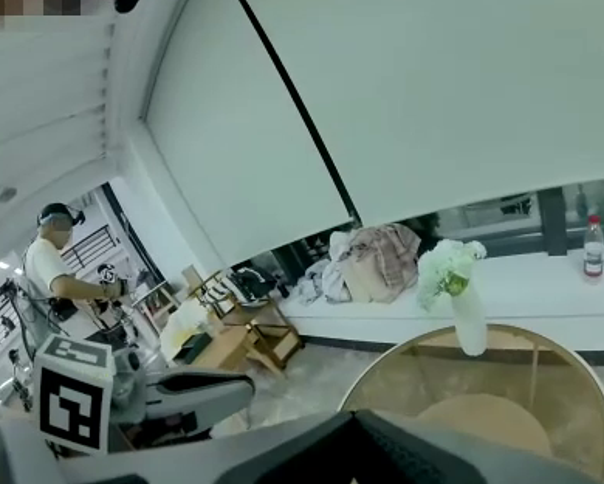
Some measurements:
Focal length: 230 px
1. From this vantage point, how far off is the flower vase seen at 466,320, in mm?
402
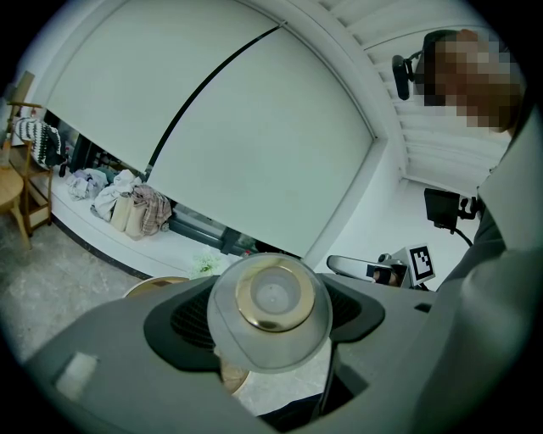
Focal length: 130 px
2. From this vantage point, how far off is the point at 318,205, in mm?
1354
